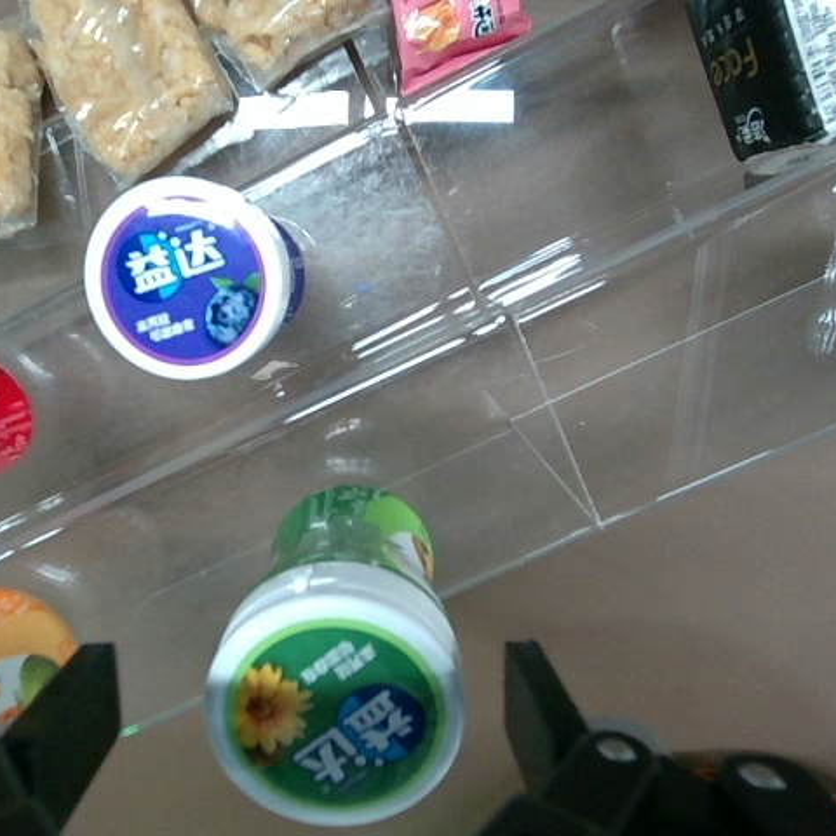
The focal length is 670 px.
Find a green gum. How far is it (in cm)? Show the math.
Location: (333, 692)
Edges: (212, 666), (458, 647)
Apparent size = sqrt((458 - 212)**2 + (666 - 647)**2) = 247 px
Physical size ~ 5.2 cm
Distance = focal length * physical size / apparent size = 670 * 5.2 / 247 = 14.1 cm
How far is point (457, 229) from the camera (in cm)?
33.8
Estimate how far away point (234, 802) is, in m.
0.41
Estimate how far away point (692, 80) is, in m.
0.32
